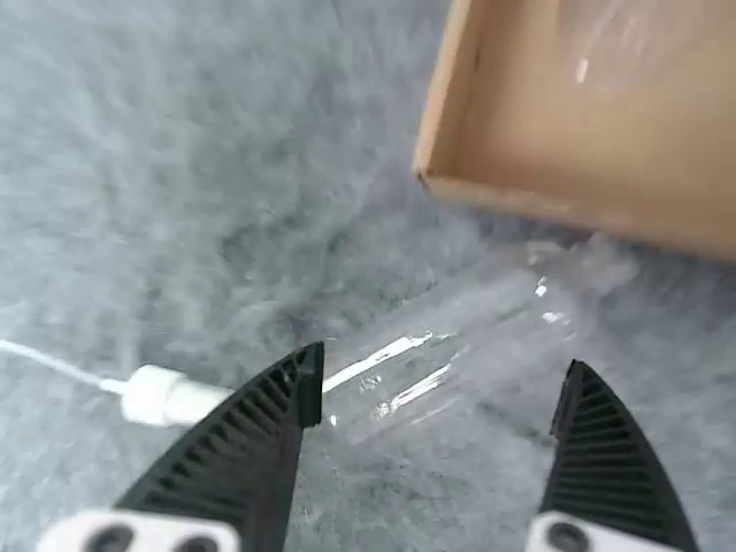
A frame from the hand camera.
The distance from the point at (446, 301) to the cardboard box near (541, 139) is 0.084 metres.
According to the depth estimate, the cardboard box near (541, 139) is 0.229 metres from the camera.
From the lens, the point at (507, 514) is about 0.207 metres away.
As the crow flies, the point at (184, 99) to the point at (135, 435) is 0.153 metres.
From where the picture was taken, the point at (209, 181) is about 0.233 metres away.
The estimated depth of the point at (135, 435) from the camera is 0.234 metres.
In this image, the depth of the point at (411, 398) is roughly 0.217 metres.
